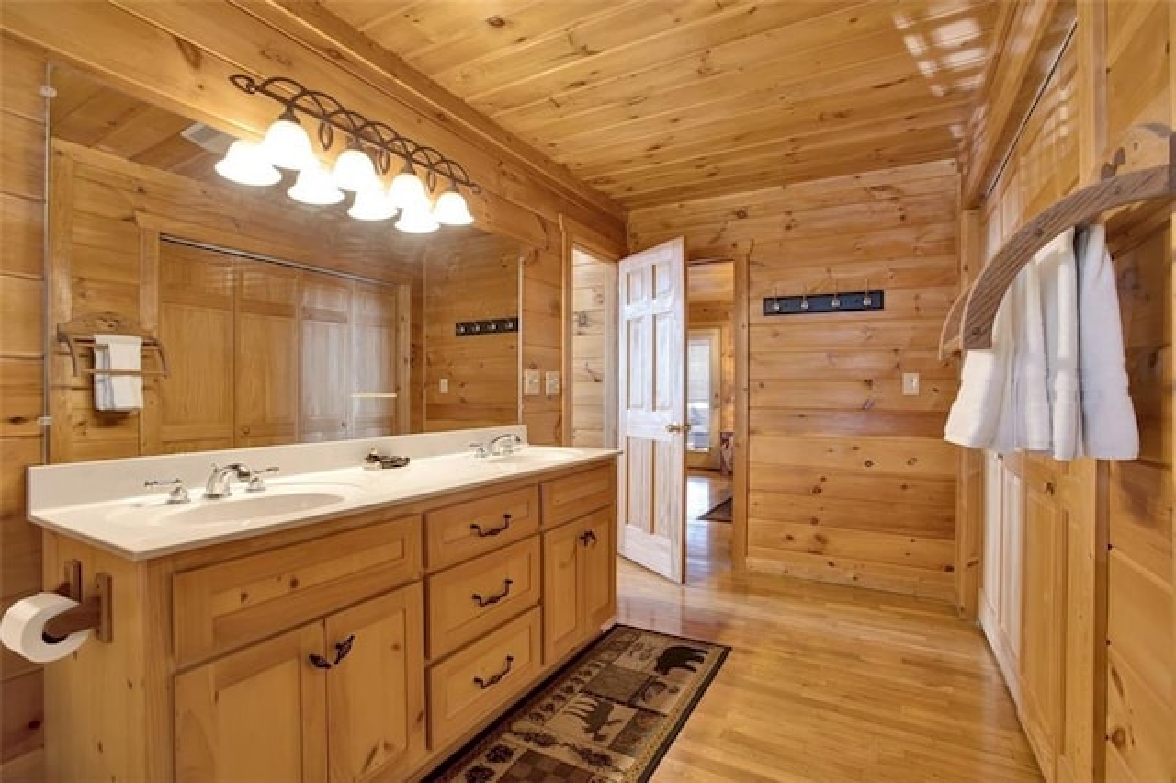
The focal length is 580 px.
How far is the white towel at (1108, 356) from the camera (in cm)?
97.5
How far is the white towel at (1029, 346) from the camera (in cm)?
103.7
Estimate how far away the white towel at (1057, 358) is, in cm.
99.2
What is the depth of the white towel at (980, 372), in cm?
108.3
